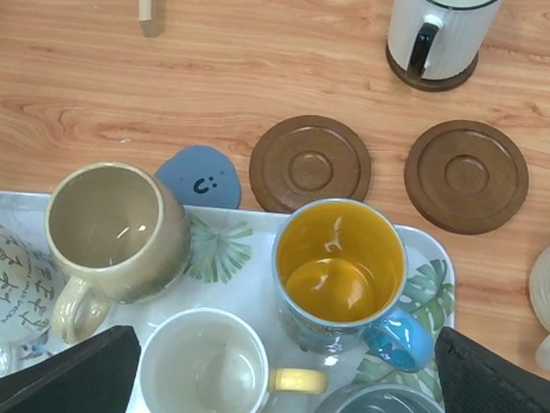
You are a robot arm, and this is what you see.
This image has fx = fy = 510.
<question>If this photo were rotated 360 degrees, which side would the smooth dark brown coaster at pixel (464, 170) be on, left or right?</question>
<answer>right</answer>
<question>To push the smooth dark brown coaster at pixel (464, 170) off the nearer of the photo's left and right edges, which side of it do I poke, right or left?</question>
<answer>left</answer>
